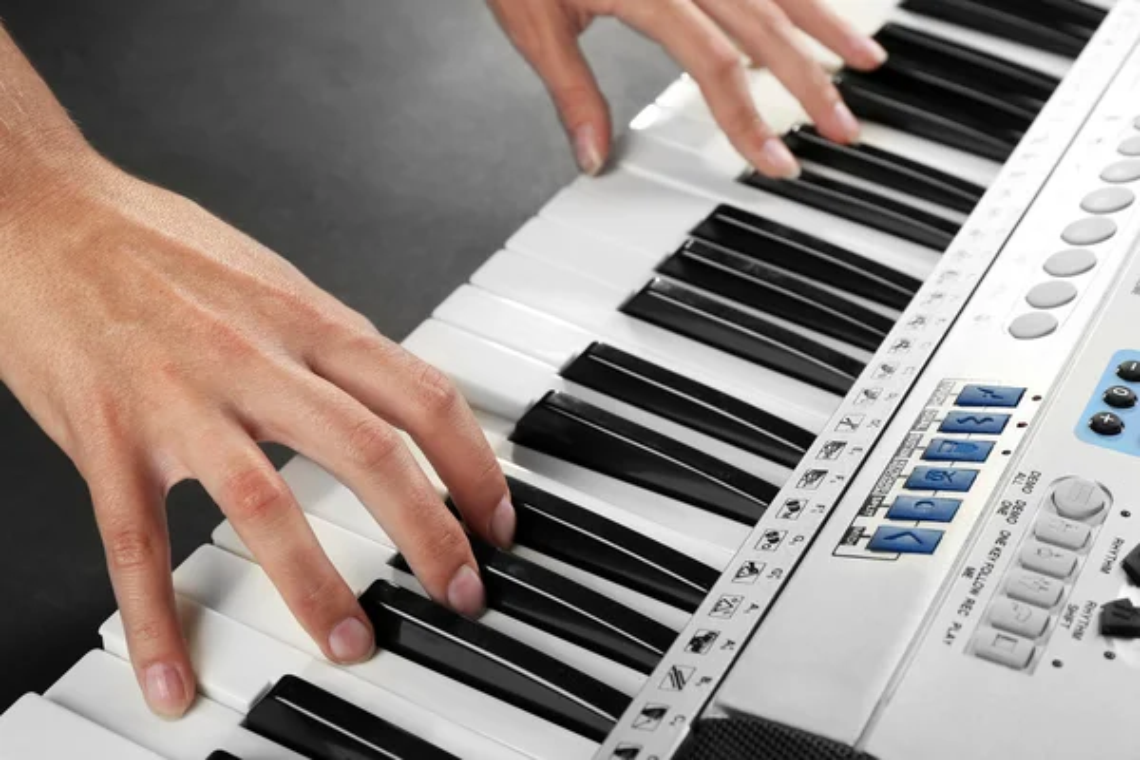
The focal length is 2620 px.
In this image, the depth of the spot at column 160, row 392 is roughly 69.7 centimeters.
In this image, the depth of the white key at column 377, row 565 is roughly 70.8 centimeters.
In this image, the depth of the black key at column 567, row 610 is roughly 69.2 centimeters.
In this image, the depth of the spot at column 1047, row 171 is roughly 82.7 centimeters.
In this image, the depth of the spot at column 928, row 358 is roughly 74.6 centimeters.
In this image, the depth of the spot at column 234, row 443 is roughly 68.8 centimeters.
